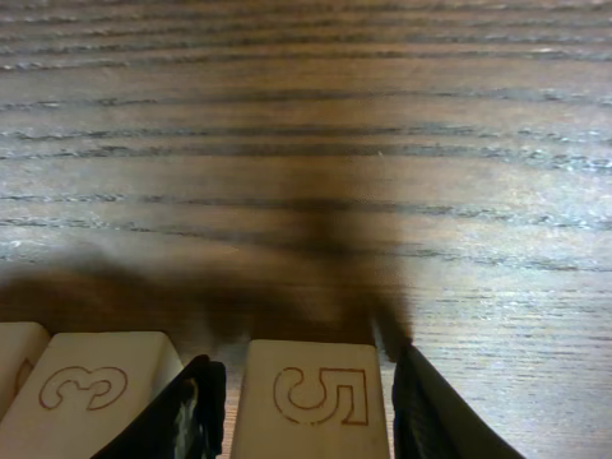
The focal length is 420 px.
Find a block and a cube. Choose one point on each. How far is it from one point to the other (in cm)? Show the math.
Block: at (311, 399), depth ≈ 8.2 cm
Cube: at (102, 374), depth ≈ 8.5 cm
Offset across the image ≈ 4.3 cm
Depth offset = 8.5 − 8.2 = 0.3 cm
Straight-line distance = √(offset across the image² + depth offset²) = √(4.3² + 0.3²) = 4.3 cm
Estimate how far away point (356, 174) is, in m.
0.069
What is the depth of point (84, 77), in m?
0.061
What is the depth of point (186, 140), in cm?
6.6
